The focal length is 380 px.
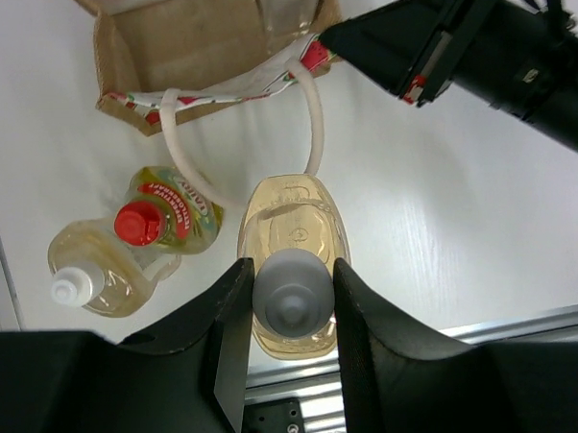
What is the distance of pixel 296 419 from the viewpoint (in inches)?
18.51

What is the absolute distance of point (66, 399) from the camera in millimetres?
32

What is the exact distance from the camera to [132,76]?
35.3 centimetres

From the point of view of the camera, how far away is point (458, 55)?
23.5 centimetres

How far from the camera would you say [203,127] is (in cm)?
43.1

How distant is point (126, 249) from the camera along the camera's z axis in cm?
31.8

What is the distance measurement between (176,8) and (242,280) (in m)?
0.399

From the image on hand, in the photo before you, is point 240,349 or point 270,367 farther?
point 270,367

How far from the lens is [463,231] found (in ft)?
1.499

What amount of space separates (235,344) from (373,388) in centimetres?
3.9

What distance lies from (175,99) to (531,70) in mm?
245

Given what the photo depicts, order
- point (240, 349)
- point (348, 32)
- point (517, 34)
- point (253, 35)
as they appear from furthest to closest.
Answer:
point (253, 35)
point (348, 32)
point (517, 34)
point (240, 349)

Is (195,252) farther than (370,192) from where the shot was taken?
No

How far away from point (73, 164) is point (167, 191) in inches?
8.59

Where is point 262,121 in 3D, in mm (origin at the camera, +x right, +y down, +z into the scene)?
(-30, -109, 433)

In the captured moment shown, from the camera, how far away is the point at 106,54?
0.920 ft

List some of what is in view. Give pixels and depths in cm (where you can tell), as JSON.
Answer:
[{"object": "tabletop", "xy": [438, 228], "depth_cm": 45.5}, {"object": "bag", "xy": [203, 45], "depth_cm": 41.6}, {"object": "green bottle", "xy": [174, 208], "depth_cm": 27.5}, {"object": "rope handle", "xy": [315, 122]}, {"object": "amber bottle", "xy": [294, 223], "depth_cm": 17.1}]

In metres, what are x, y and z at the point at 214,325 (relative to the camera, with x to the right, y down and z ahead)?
(-0.016, 0.024, 0.082)
